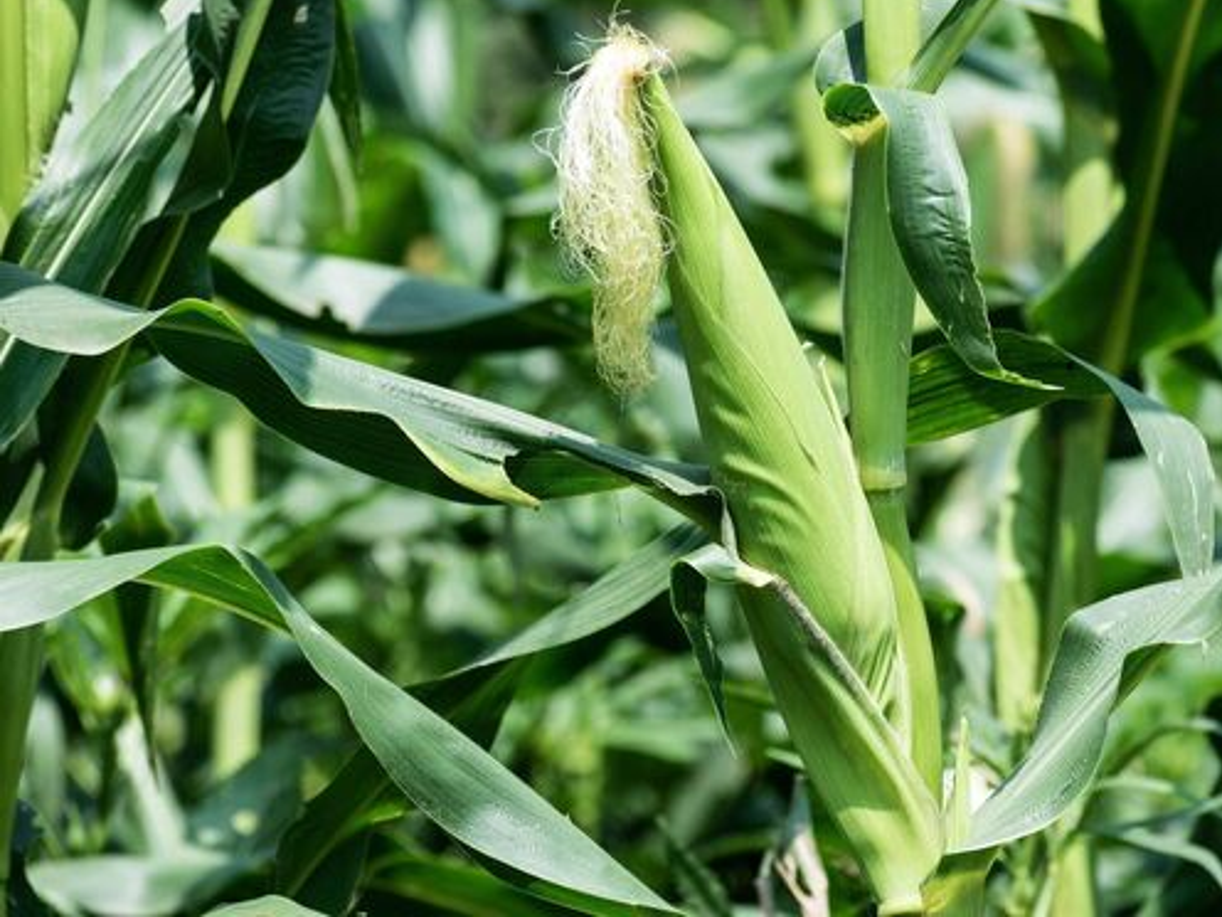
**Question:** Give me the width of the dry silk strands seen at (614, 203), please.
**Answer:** 2.7 cm

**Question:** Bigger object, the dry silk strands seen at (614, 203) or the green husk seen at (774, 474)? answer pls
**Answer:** the green husk

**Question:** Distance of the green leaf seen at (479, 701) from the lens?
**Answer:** 114.0 cm

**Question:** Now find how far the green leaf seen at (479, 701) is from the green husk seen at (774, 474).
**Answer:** 20.2 cm

